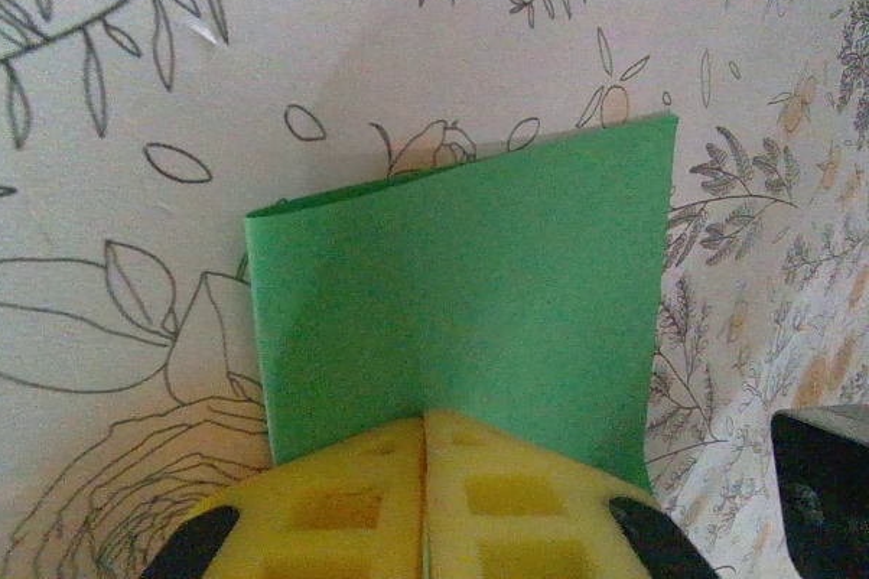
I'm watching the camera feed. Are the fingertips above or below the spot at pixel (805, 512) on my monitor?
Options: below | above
above
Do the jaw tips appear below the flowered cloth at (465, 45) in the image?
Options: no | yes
yes
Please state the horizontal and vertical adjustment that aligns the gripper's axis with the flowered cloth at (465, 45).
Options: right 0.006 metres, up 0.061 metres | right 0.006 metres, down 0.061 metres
right 0.006 metres, up 0.061 metres
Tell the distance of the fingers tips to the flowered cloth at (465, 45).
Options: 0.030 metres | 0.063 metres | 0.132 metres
0.063 metres
